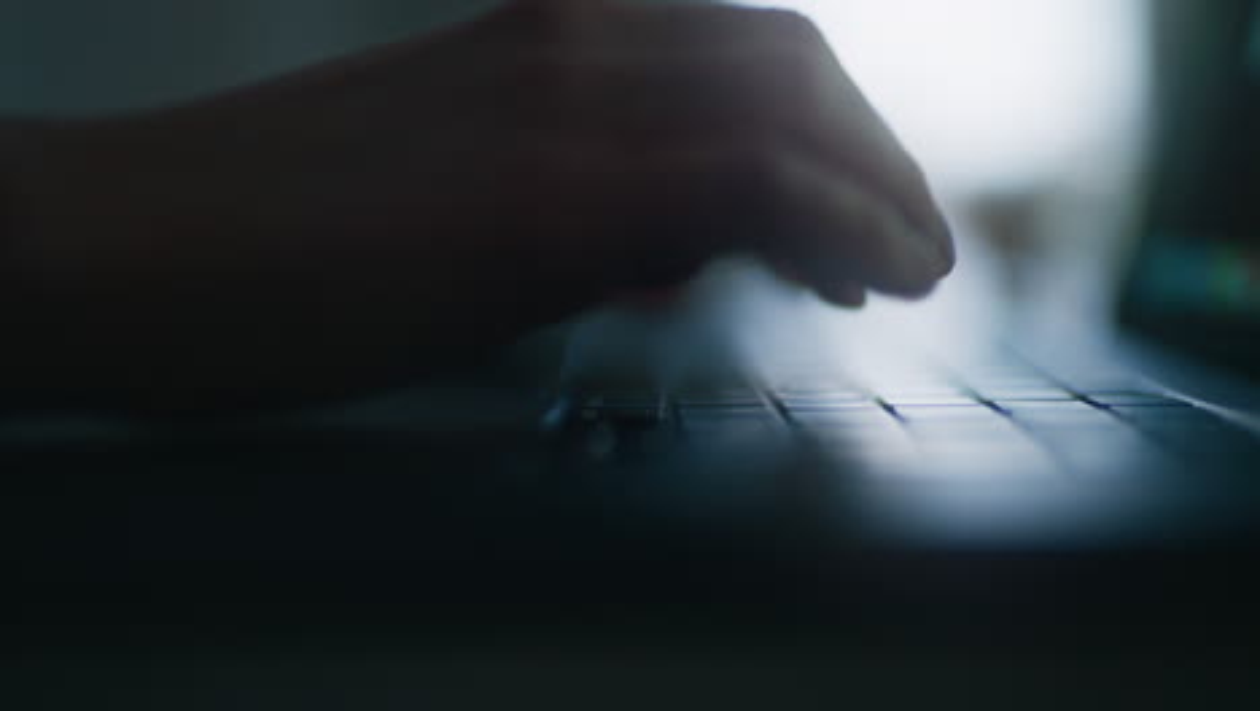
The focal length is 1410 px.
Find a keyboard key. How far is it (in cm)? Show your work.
Location: (949, 413)
Edges: (897, 413), (1000, 413)
Size in the image = 1000 - 897 = 103 px
Physical size ≈ 1.6 cm
Depth = focal length × physical size / size in the image = 1410 × 1.6 / 103 = 21.9 cm
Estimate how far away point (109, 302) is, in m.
0.21
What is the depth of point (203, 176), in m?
0.21
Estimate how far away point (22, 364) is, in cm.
21.0
